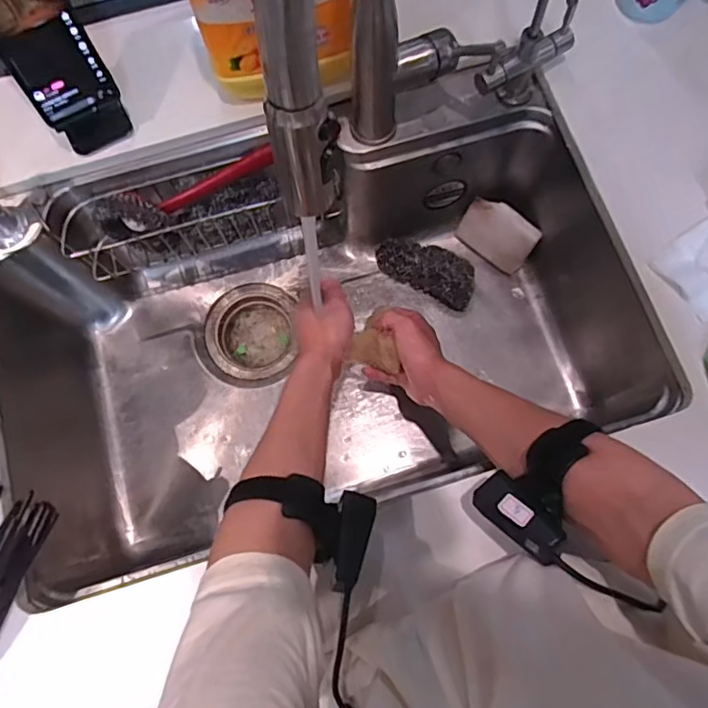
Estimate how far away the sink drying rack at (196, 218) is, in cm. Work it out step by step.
Opposite edges: (61, 251), (278, 187)
Real span ≈ 26.6 cm
Span in pixels = sqrt((278 - 61)^2 + (251 - 187)^2) = 226 px
Focal length ≈ 560 px
Distance from the camera = focal length * real span / span in pixels = 560 * 26.6 / 226 = 65.9 cm
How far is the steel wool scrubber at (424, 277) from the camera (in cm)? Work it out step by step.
Opposite edges: (380, 244), (474, 292)
Real span ≈ 14.3 cm
Span in pixels = sqrt((474 - 380)^2 + (292 - 244)^2) = 106 px
Distance from the camera = focal length * real span / span in pixels = 560 * 14.3 / 106 = 75.5 cm
